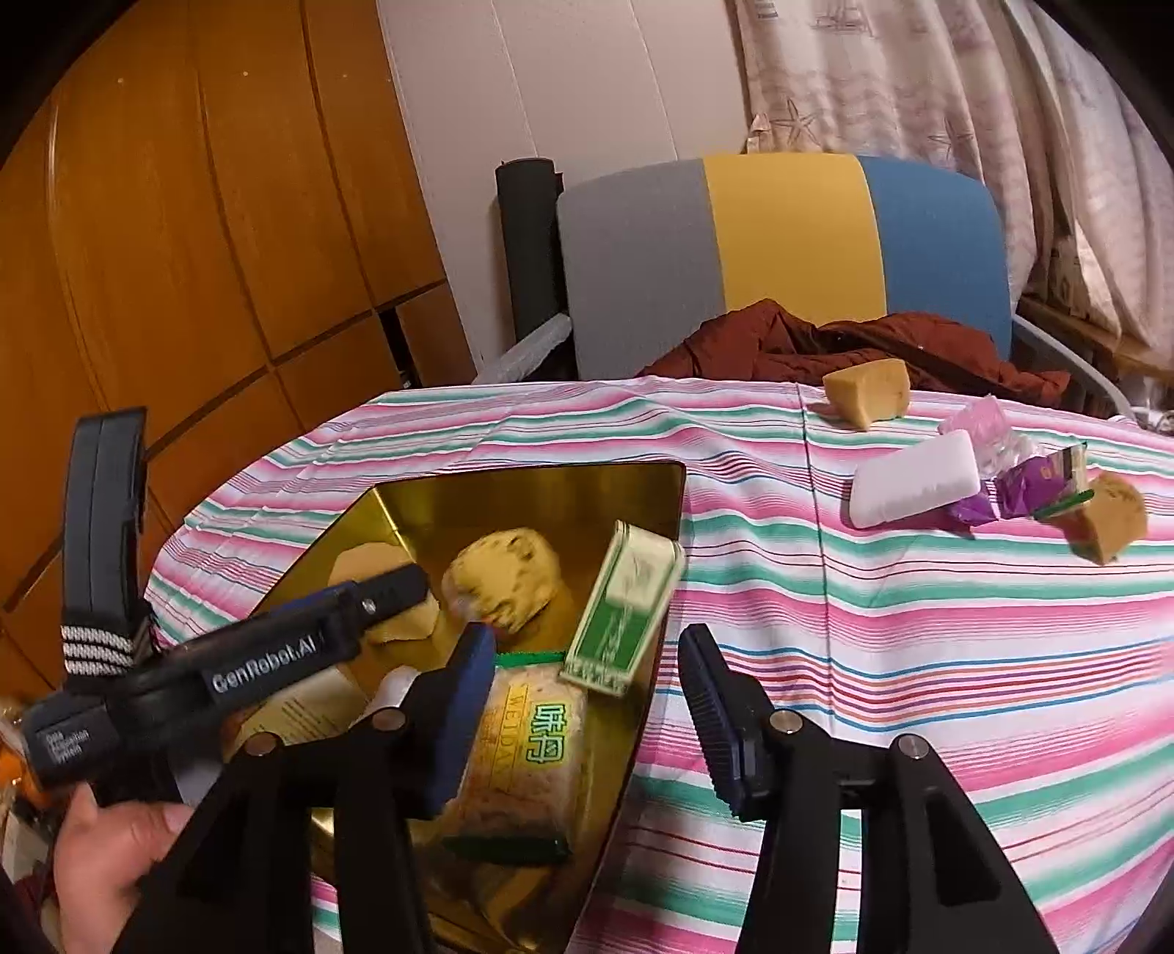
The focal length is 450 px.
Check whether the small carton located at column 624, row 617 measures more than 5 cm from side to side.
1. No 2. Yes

1.

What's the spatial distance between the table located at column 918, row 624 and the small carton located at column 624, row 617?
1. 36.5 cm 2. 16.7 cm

2.

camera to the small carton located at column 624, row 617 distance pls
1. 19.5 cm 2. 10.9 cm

1.

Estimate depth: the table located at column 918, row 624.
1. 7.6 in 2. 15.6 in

1.

